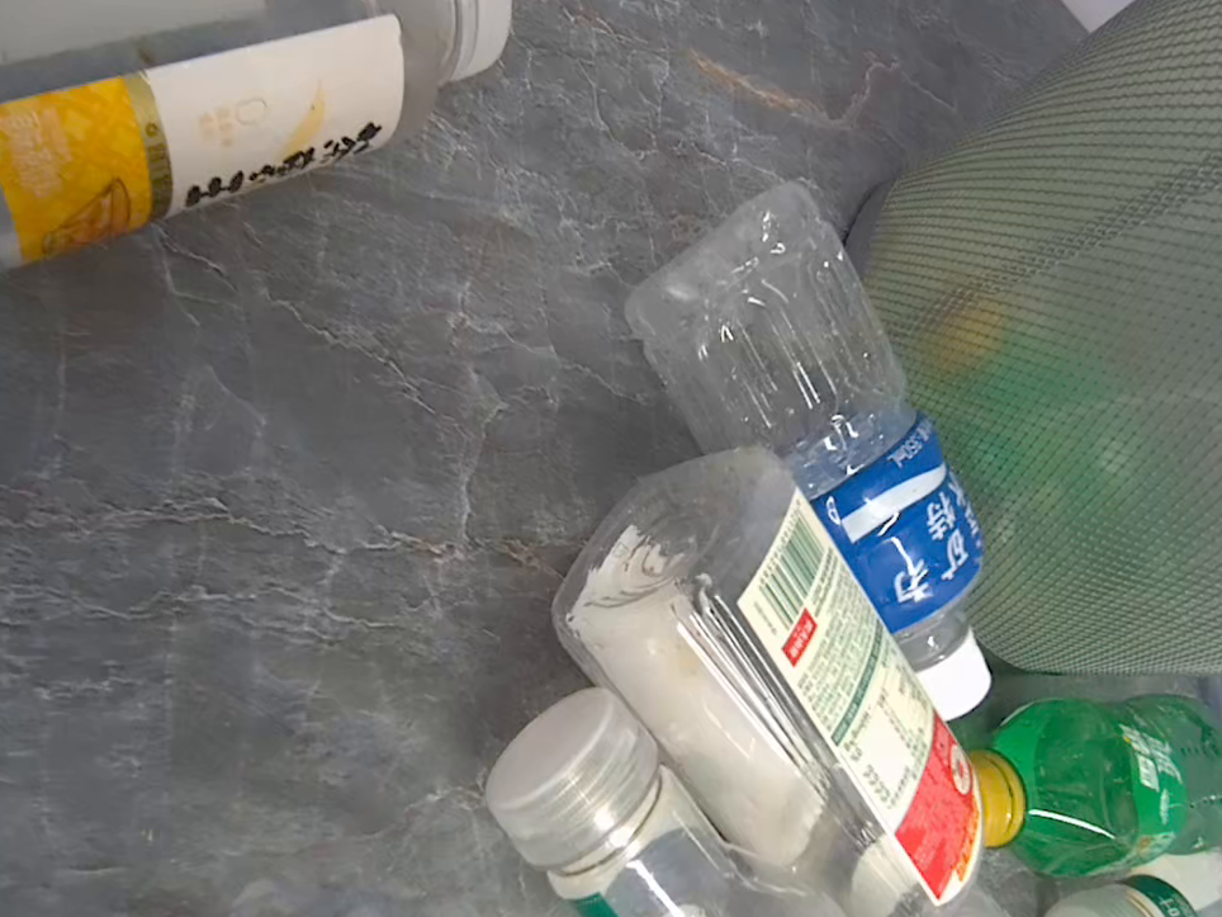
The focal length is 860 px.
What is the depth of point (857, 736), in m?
0.212
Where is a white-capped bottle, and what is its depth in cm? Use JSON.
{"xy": [38, 50], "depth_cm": 14.2}
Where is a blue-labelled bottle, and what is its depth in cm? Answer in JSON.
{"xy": [757, 324], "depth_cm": 23.2}
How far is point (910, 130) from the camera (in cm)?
37.2
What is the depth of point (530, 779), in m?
0.197
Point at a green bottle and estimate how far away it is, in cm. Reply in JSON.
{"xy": [1119, 784], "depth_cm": 30.3}
